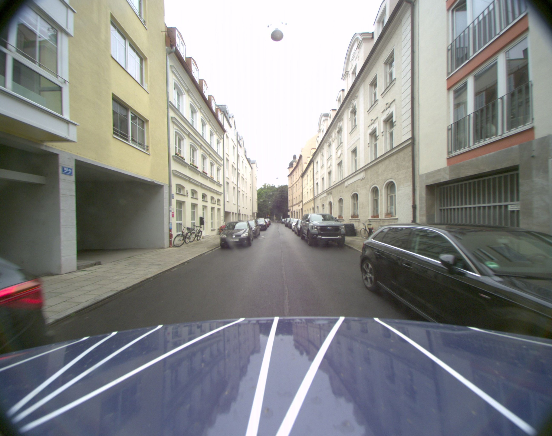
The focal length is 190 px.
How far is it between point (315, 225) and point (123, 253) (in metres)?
9.37

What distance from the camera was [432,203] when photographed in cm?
769

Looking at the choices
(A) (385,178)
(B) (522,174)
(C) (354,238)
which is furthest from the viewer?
(C) (354,238)

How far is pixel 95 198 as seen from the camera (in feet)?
30.4

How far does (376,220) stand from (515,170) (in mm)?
6748

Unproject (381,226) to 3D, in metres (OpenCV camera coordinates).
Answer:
(5.93, 0.35, 11.02)

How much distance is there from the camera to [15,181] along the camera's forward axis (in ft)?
14.5

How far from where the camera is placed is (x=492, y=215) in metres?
5.80

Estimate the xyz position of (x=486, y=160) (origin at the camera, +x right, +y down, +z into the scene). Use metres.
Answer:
(5.88, -1.67, 5.45)

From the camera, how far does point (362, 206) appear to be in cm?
1343

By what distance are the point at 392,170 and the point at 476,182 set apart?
346cm

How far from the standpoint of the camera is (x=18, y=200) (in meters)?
4.91

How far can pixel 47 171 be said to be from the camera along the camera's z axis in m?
4.88

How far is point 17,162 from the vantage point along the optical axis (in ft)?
16.1

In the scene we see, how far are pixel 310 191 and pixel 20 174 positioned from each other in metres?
32.8

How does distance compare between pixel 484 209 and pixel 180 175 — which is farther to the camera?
pixel 180 175

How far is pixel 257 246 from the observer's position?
37.4ft

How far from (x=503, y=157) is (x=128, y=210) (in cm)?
1378

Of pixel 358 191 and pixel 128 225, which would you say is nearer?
pixel 128 225

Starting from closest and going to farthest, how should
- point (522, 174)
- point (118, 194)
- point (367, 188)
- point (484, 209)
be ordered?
point (522, 174) → point (484, 209) → point (118, 194) → point (367, 188)

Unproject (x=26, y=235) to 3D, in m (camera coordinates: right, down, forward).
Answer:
(-6.40, 0.38, 4.94)

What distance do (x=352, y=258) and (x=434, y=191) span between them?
13.8ft
